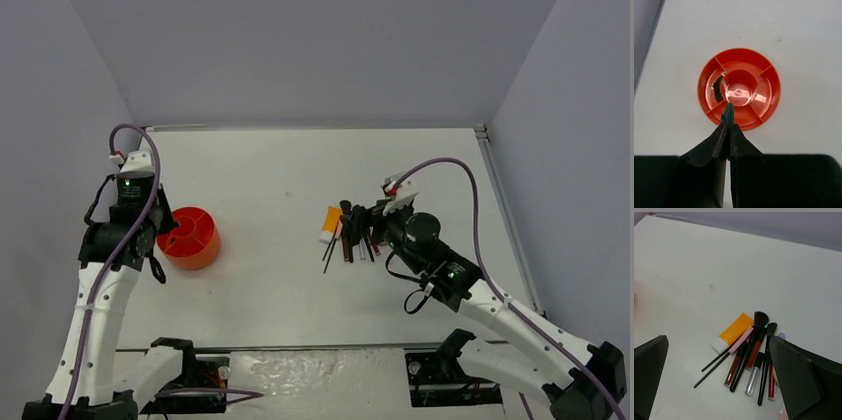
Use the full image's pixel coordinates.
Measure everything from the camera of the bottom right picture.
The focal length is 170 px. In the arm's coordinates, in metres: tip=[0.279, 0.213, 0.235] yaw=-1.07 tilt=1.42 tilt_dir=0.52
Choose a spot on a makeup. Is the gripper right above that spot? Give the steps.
Makeup: pixel (751, 357)
Where the gripper would land: (733, 385)
Offset right in the picture ~ 0.040 m
Offset up in the picture ~ 0.056 m
Picture right, in the arm's axes = (cos(yaw), sin(yaw)) = (cos(-1.07), sin(-1.07)) = (0.480, -0.877)
Picture up, in the arm's axes = (-sin(yaw), cos(yaw)) = (0.877, 0.480)
Move = offset right * picture right + offset up * picture up = 0.040 * (0.480, -0.877) + 0.056 * (0.877, 0.480) = (0.068, -0.008) m
New position = tip + move = (0.279, 0.213) + (0.068, -0.008) = (0.347, 0.205) m
Length of the move = sqrt(0.068**2 + (-0.008)**2) = 0.068 m
Lined up (within 0.02 m)? 0.068 >= 0.02, so no
